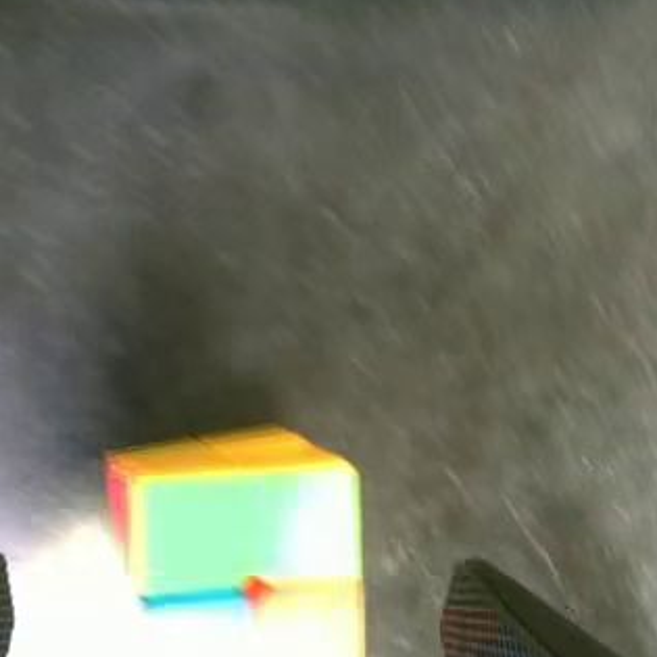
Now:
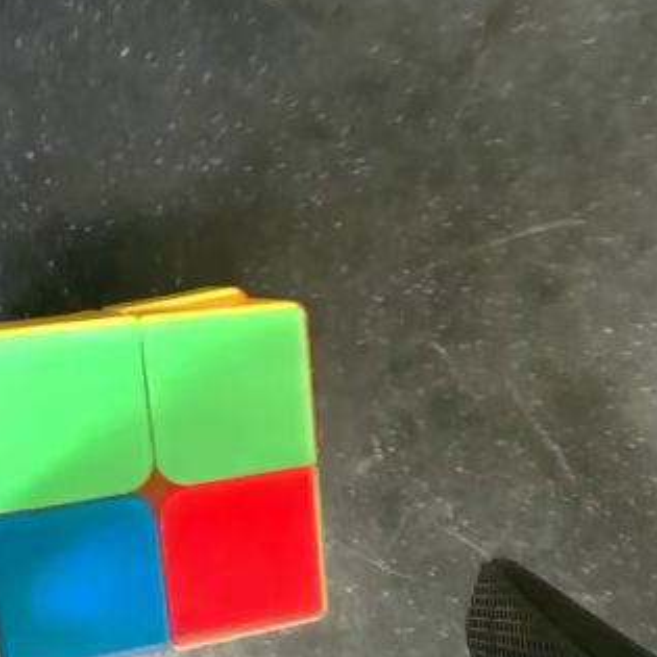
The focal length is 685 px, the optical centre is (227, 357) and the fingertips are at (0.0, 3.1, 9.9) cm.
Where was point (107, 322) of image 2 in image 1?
[229, 470]
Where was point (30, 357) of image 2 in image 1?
[180, 491]
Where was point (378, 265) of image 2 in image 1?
[403, 410]
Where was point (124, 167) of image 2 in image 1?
[220, 338]
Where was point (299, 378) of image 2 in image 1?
[353, 515]
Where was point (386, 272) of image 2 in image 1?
[409, 415]
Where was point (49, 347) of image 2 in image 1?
[192, 484]
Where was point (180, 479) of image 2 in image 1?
[268, 575]
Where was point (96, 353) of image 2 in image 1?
[220, 490]
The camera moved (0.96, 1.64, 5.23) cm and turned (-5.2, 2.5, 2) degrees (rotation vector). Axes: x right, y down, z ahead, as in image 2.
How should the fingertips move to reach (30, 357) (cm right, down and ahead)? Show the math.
In image 1: (180, 491)
Lens distortion: small
Without the rotation = (180, 491) rotated by (5.2, -2.5, -2) degrees = (154, 430)
Disparity in x = 154 − 30 = 124 px
Pixels from centre = 154 − 227 = -73 px
Depth = (focal length × move right − pixels from centre × move ahead) / disparity = (685 × 0.96 − (-73) × 5.23) / 124 = (657.6 − (-381.79)) / 124 = 1039.39 / 124 = 8.4 cm
Right of the camera = (x − centre x) × depth / focal length = (30 − 227) × 8.4 / 685 = -2.4 cm
Down from the camera = (y − centre y) × depth / focal length = (357 − 357) × 8.4 / 685 = 0.0 cm
Offset = (right, down, depth) − fingertips = (-2.4, 0.0, 8.4) − (0.0, 3.1, 9.9) = (-2.4, -3.1, -1.5) cm
Would closing now pinch that exact spot? no
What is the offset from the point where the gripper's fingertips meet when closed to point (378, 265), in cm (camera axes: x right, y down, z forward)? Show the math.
In image 1: (403, 410)
Lens distortion: small
Without the rotation = (403, 410) rotated by (5.2, -2.5, -2) degrees = (372, 342)
Disparity in y = 342 − 265 = 77 px
Pixels from centre = 342 − 357 = -15 px
Depth = (focal length × move down − pixels from centre × move ahead) / disparity = (685 × 1.64 − (-15) × 5.23) / 77 = (1123.4 − (-78.45)) / 77 = 1201.85 / 77 = 15.6 cm
Right of the camera = (x − centre x) × depth / focal length = (378 − 227) × 15.6 / 685 = 3.4 cm
Down from the camera = (y − centre y) × depth / focal length = (265 − 357) × 15.6 / 685 = -2.1 cm
Offset = (right, down, depth) − fingertips = (3.4, -2.1, 15.6) − (0.0, 3.1, 9.9) = (3.4, -5.2, 5.7) cm
Would closing now pinch that exact spot? no
